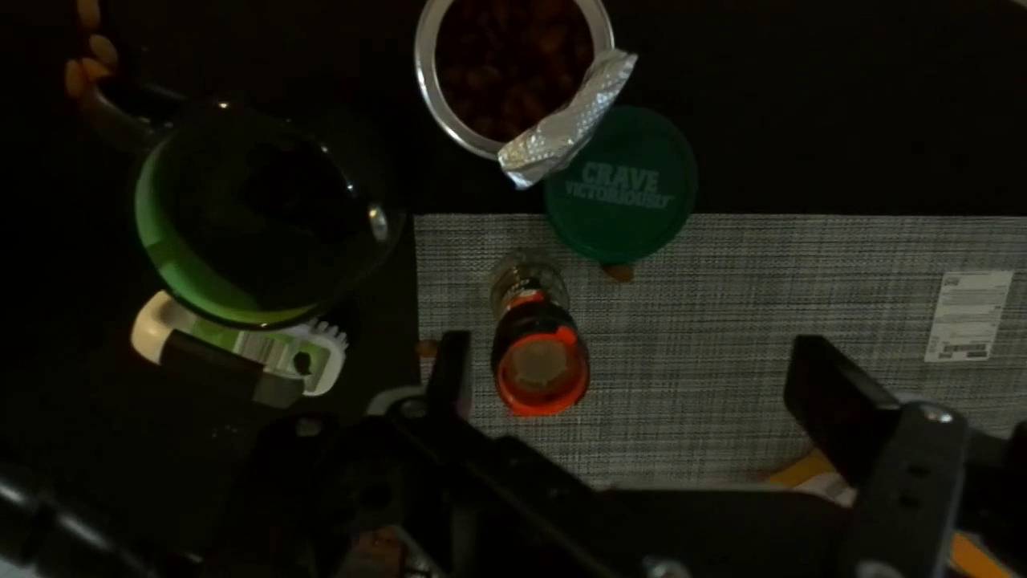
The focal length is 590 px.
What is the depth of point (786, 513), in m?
0.091
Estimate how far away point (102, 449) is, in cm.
37.6
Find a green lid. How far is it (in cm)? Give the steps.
Location: (622, 193)
Opposite edges: (572, 248), (680, 133)
Apparent size = √((680 − 572)² + (248 − 133)²) = 158 px
Actual size ≈ 8.5 cm
Distance = focal length × actual size / apparent size = 590 × 8.5 / 158 = 31.7 cm
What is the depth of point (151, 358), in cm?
29.0
